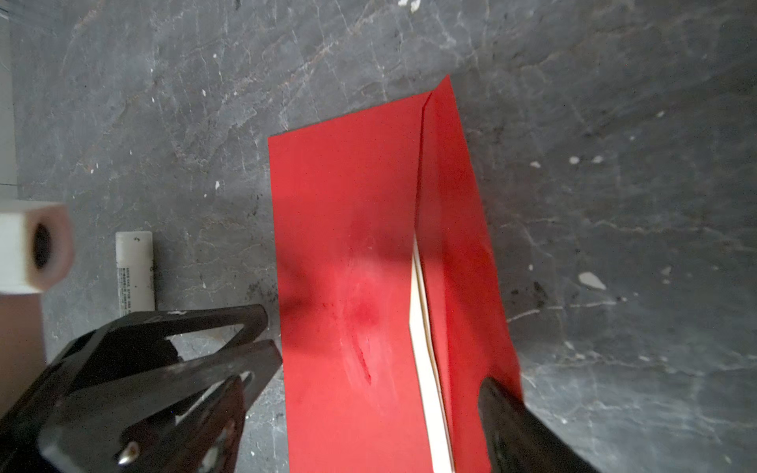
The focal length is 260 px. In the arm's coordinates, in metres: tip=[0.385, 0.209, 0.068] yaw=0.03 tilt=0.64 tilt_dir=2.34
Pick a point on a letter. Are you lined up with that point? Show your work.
Letter: pixel (421, 347)
Going straight down, the gripper lands at: (403, 336)
Offset right in the picture ≈ 0.009 m
Offset up in the picture ≈ -0.004 m
Picture right, in the arm's axes = (cos(yaw), sin(yaw)) = (cos(0.03), sin(0.03)) = (1.000, 0.030)
Picture up, in the arm's axes = (-sin(yaw), cos(yaw)) = (-0.030, 1.000)
Move = offset right × picture right + offset up × picture up = 0.009 × (1.000, 0.030) + (-0.004) × (-0.030, 1.000) = (0.009, -0.004) m
Goal = tip + move = (0.385, 0.209) + (0.009, -0.004) = (0.394, 0.205) m
Length of the move = √(0.009² + (-0.004)²) = 0.010 m
Lined up (within 0.02 m)? 0.010 < 0.02, so yes
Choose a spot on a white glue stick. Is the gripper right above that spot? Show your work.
White glue stick: pixel (134, 272)
Going straight down, the gripper lands at: (403, 336)
Offset right in the picture ≈ -0.238 m
Offset up in the picture ≈ 0.021 m
Picture right, in the arm's axes = (cos(yaw), sin(yaw)) = (cos(0.03), sin(0.03)) = (1.000, 0.030)
Picture up, in the arm's axes = (-sin(yaw), cos(yaw)) = (-0.030, 1.000)
Move = offset right × picture right + offset up × picture up = -0.238 × (1.000, 0.030) + 0.021 × (-0.030, 1.000) = (-0.239, 0.014) m
Goal = tip + move = (0.385, 0.209) + (-0.239, 0.014) = (0.146, 0.223) m
Length of the move = √((-0.239)² + 0.014²) = 0.239 m
Lined up (within 0.02 m)? 0.239 ≥ 0.02, so no
